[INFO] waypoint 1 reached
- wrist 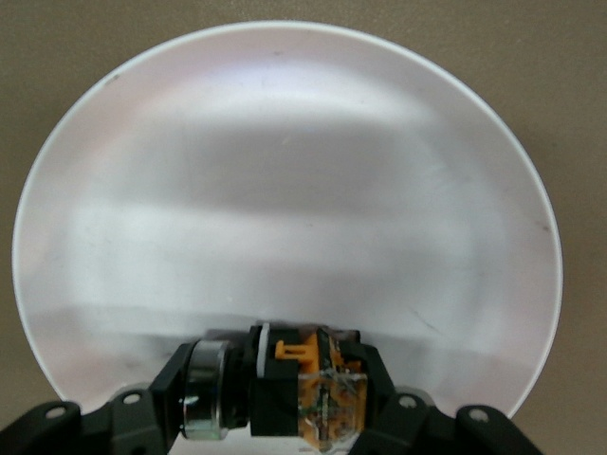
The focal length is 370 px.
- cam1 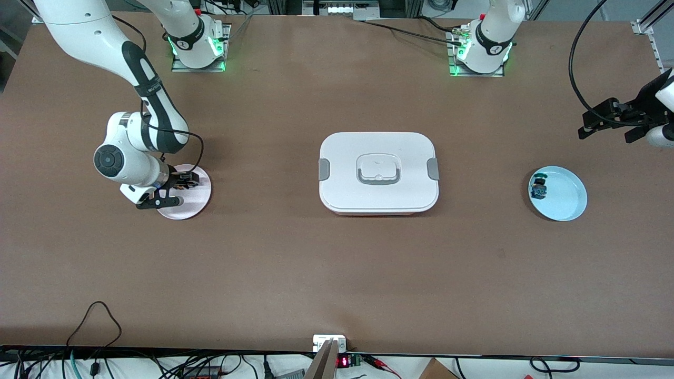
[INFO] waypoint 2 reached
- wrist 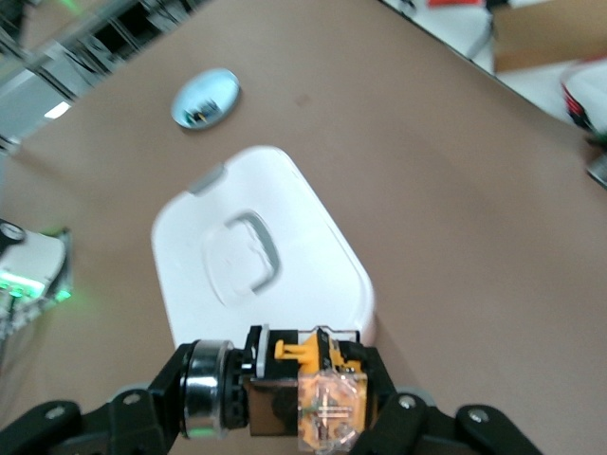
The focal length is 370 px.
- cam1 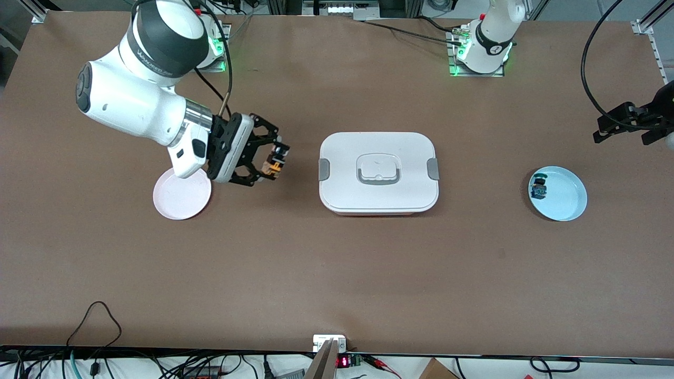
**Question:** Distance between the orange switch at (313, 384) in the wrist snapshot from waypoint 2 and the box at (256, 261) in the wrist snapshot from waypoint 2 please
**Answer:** 33.5 cm

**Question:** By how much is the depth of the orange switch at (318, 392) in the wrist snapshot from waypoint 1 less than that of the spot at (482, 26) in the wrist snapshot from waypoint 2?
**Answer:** 58.5 cm

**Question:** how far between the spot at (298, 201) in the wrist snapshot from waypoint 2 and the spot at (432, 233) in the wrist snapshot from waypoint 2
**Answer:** 21.8 cm

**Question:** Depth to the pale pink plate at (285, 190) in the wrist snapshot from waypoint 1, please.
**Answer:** 12.9 cm

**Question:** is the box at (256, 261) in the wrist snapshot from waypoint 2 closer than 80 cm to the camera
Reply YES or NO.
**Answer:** YES

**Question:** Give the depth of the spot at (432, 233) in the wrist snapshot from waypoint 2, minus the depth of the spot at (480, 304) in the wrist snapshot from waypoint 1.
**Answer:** 41.2 cm

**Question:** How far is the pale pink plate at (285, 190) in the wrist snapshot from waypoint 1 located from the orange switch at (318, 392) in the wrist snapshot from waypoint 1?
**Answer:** 6.9 cm

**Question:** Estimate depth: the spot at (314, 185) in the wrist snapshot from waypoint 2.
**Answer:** 67.5 cm

